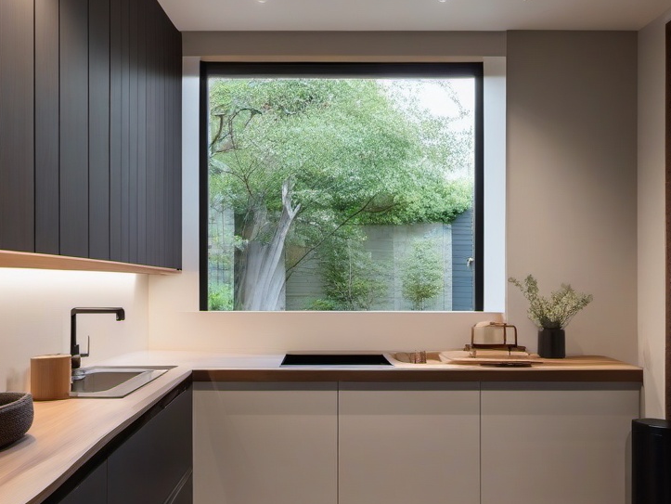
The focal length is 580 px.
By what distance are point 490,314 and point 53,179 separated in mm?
2436

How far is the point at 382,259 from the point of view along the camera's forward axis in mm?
3510

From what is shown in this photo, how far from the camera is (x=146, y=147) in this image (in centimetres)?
266

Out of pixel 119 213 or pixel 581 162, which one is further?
pixel 581 162

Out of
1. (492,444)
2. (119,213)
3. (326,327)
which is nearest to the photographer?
(119,213)

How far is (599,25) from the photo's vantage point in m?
3.29

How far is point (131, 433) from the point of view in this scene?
68.2 inches

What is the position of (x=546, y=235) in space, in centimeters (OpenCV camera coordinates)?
(118, -9, 331)

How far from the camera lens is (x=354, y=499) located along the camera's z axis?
2.67 m

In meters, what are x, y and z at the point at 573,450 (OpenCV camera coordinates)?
(1.13, 0.95, 2.76)

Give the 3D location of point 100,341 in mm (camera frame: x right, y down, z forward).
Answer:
(-1086, 412, 2588)

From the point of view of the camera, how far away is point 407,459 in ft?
8.85

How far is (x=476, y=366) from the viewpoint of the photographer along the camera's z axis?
2809 millimetres

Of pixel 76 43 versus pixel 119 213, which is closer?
pixel 76 43

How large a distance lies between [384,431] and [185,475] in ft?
3.07

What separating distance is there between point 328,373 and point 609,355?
5.39 feet

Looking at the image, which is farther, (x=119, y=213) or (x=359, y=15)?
(x=359, y=15)

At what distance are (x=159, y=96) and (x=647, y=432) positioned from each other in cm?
277

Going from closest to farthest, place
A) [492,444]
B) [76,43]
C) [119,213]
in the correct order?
[76,43], [119,213], [492,444]

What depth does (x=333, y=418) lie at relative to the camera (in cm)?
268

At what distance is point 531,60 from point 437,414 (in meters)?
2.05

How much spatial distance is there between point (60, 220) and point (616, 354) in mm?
2905

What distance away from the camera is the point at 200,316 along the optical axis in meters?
3.26
